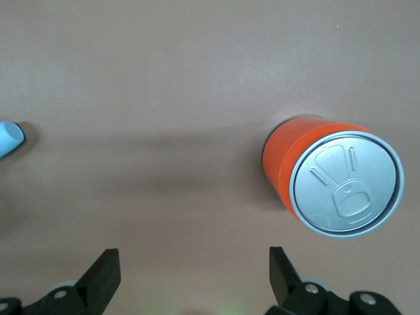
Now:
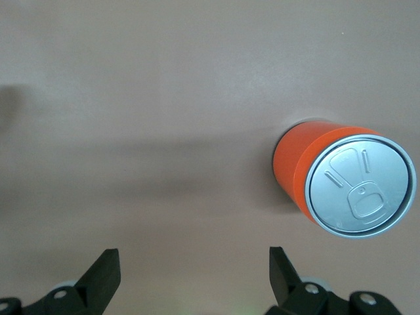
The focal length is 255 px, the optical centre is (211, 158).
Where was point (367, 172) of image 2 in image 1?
[353, 170]
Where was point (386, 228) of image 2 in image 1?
[371, 227]
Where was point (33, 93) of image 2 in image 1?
[19, 81]
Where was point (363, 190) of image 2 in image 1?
[349, 189]
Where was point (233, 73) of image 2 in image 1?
[224, 65]
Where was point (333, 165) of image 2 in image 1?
[318, 162]
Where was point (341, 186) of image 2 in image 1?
[327, 184]
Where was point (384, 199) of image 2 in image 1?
[370, 199]
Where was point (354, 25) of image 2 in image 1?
[349, 19]
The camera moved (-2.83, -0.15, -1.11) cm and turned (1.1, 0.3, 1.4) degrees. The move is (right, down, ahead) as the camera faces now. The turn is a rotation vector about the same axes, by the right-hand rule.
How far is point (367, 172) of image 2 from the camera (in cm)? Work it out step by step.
Same point in image 1: (353, 170)
Lens distortion: small
With the camera's turn undone = (353, 170) rotated by (-1.1, -0.3, -1.4) degrees = (352, 171)
Parallax in x = 352 - 367 = -15 px
Pixels from centre = 352 - 211 = 141 px
Depth = (focal length * move right - pixels from centre * move ahead) / parallax = (255 * (-2.83) - 141 * (-1.11)) / (-15) = (-721.65 - (-156.51)) / (-15) = -565.14 / (-15) = 37.7 cm
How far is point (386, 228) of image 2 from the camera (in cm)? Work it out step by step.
Same point in image 1: (371, 227)
Lens distortion: small
With the camera's turn undone = (371, 227) rotated by (-1.1, -0.3, -1.4) degrees = (372, 228)
Parallax in x = 372 - 386 = -14 px
Pixels from centre = 372 - 211 = 161 px
Depth = (focal length * move right - pixels from centre * move ahead) / parallax = (255 * (-2.83) - 161 * (-1.11)) / (-14) = (-721.65 - (-178.71)) / (-14) = -542.94 / (-14) = 38.8 cm
